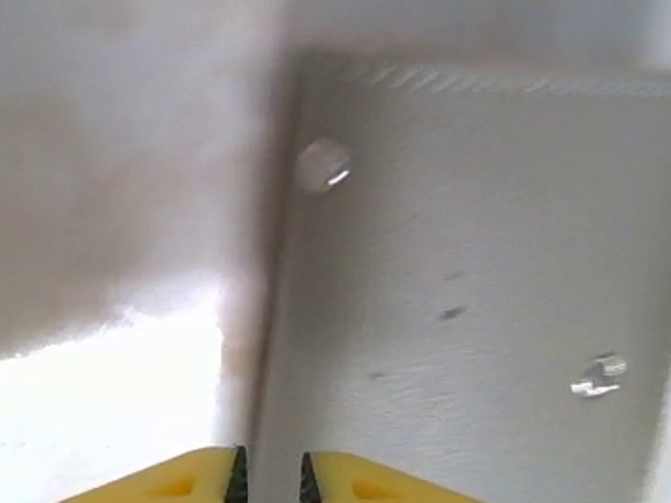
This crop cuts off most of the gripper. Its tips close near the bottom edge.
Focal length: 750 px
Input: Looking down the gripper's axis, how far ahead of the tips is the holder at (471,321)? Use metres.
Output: 0.026 metres.
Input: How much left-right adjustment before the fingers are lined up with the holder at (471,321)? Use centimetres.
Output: Right 3.0 centimetres.
